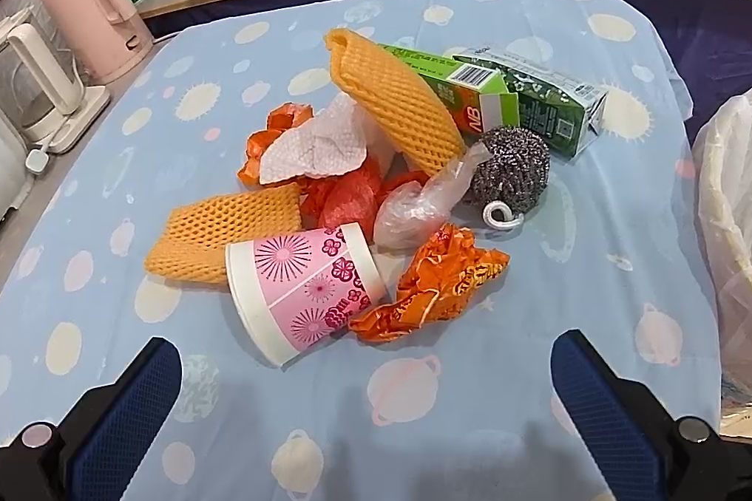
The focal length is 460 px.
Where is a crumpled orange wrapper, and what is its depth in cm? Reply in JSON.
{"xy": [428, 286], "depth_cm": 24.2}
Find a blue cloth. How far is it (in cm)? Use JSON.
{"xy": [288, 463], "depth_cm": 23.9}
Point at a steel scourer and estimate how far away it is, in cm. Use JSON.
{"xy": [509, 171], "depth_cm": 27.5}
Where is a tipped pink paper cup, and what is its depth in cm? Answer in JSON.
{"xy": [306, 290], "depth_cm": 25.6}
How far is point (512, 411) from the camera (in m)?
0.228
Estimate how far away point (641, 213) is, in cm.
27.9
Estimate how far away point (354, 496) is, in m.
0.219
